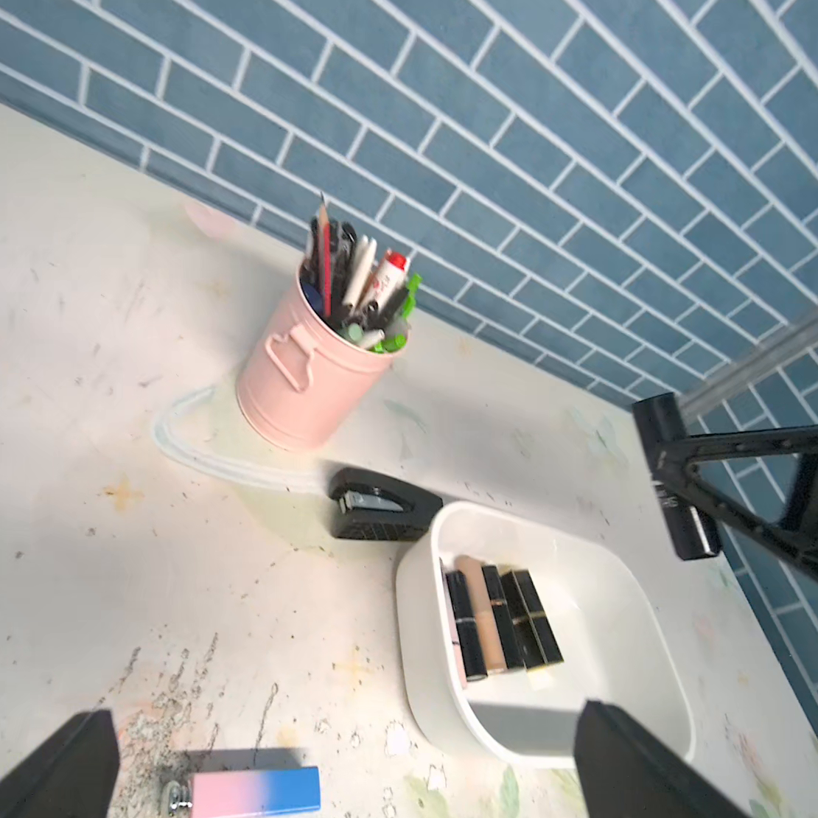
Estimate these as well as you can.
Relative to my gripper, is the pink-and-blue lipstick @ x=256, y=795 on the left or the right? left
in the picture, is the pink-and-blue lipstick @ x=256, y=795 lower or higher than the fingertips lower
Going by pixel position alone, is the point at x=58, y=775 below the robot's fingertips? yes
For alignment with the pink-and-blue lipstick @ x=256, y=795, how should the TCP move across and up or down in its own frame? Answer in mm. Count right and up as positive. -44, -179
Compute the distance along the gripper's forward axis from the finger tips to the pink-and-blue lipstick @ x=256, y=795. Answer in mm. 86
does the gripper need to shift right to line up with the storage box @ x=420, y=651 yes
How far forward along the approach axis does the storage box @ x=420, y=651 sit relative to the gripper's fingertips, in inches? 6.6
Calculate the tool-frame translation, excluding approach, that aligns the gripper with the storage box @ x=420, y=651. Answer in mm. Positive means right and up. 50, -175
